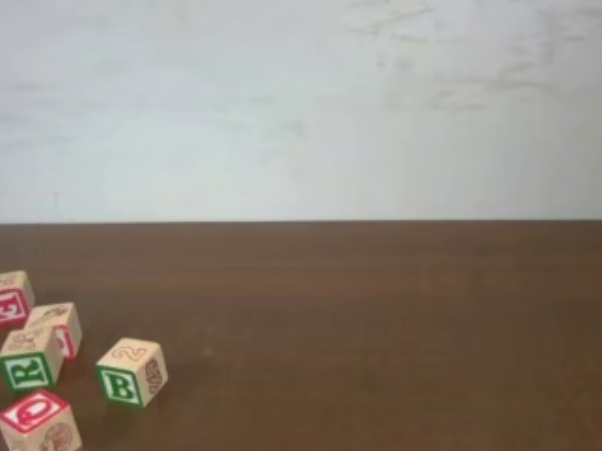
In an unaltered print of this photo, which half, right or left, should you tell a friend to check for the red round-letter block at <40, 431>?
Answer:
left
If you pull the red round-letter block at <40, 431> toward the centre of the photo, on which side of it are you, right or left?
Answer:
right
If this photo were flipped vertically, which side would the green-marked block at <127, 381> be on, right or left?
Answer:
left
